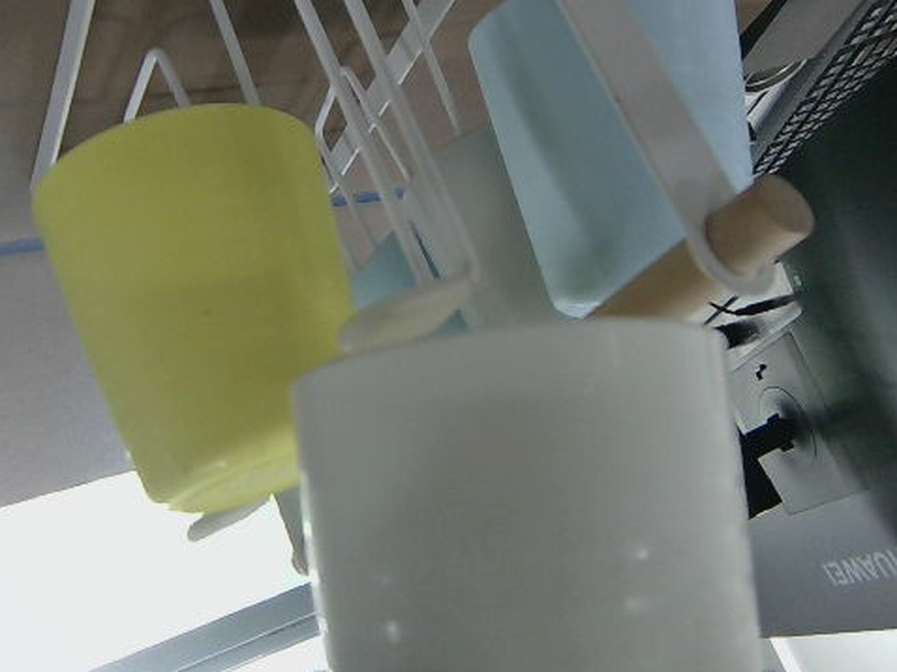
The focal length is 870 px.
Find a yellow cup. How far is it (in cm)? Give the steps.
Pixel: (186, 224)
Edges: (154, 114), (274, 490)
Size in the image = sqrt((274 - 154)^2 + (490 - 114)^2) = 395 px
Real size: about 9.5 cm
Distance from the camera = focal length * real size / size in the image = 870 * 9.5 / 395 = 20.9 cm
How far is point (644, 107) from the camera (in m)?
0.172
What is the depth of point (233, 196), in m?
0.198
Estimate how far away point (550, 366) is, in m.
0.106
